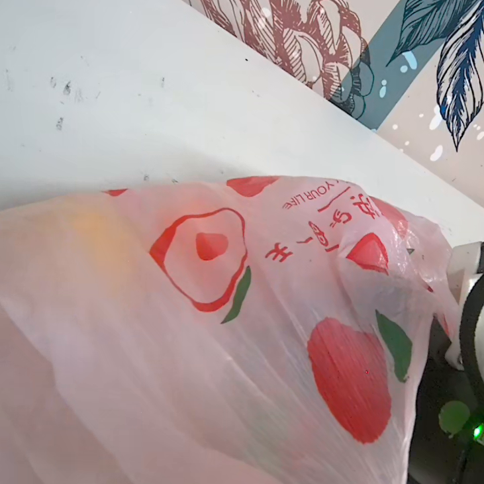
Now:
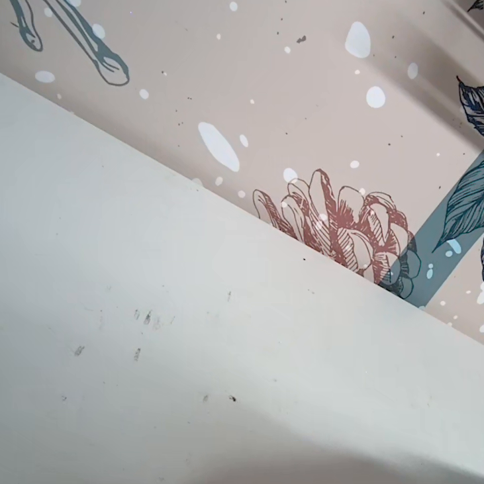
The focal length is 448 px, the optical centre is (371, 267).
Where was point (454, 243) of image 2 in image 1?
[410, 57]
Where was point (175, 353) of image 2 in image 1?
[105, 129]
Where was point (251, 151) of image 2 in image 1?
out of view
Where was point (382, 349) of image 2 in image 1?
[333, 162]
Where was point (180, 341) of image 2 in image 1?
[109, 119]
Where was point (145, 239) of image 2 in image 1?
[52, 1]
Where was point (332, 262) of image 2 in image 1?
[278, 69]
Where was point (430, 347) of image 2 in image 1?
[381, 167]
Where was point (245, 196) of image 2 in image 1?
out of view
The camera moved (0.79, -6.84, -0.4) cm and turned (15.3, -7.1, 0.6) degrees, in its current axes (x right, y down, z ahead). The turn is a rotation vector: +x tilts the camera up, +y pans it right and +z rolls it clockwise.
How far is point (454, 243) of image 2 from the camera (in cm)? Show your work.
Match in image 1: (410, 57)
Lens distortion: small, but non-square pixels can throw off triangulation
Depth ≈ 65.5 cm
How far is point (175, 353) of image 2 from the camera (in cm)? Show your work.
Match in image 1: (105, 129)
Lens distortion: small, but non-square pixels can throw off triangulation
Depth ≈ 38.2 cm
